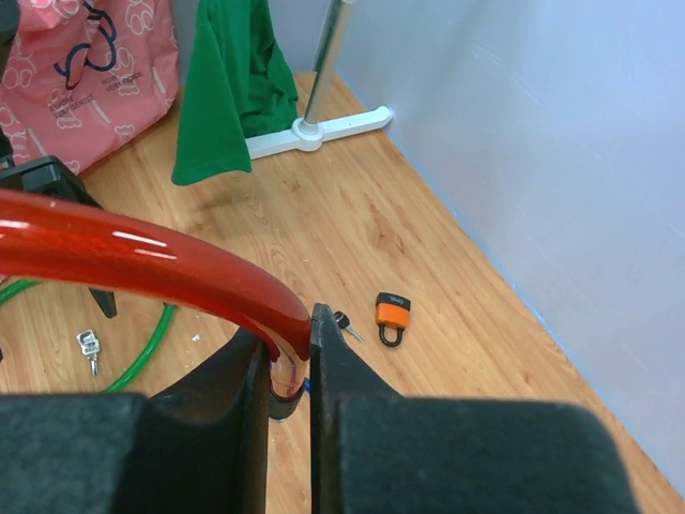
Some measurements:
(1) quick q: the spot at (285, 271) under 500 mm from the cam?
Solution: No.
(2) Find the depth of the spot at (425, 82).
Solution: Approx. 790 mm.
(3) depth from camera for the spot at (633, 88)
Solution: Approx. 543 mm.
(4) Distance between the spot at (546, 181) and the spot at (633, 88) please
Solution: Approx. 153 mm.
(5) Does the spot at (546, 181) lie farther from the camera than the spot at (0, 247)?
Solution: Yes.
